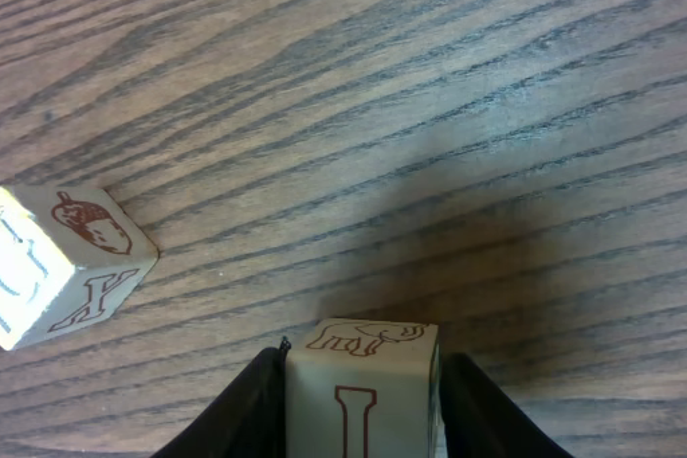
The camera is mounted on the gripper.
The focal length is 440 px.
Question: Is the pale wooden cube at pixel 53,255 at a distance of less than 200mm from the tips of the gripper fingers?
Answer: yes

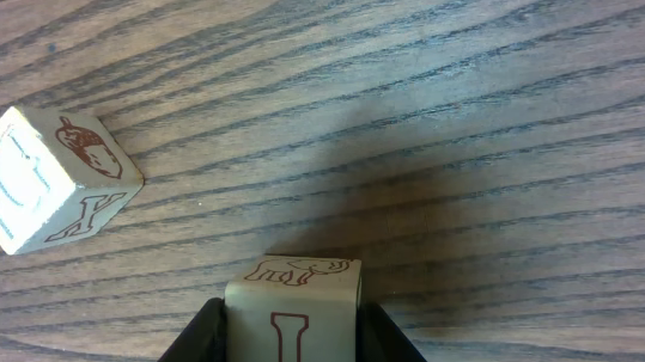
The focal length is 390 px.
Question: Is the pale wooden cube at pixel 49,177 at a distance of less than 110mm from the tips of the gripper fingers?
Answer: yes

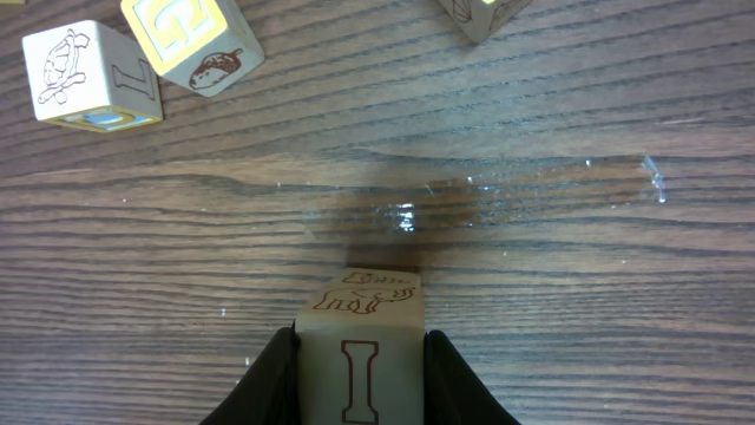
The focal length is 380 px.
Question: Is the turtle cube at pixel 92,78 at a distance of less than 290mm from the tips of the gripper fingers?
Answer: yes

